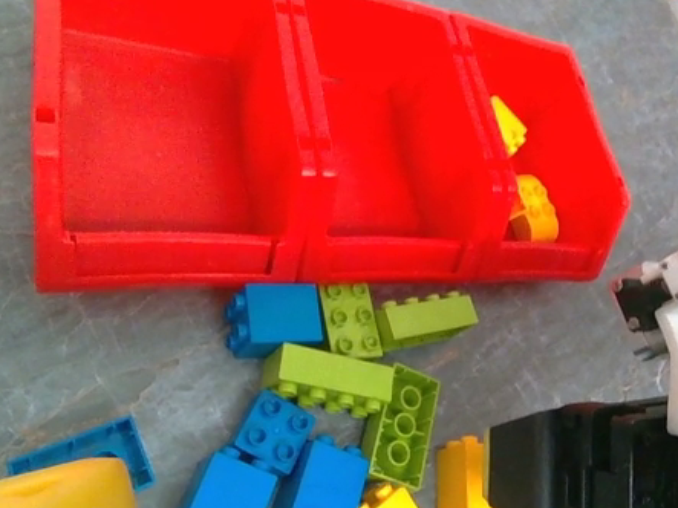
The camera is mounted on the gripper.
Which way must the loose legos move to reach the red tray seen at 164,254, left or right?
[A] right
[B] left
[B] left
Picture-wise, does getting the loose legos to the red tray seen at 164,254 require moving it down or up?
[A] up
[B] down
[A] up
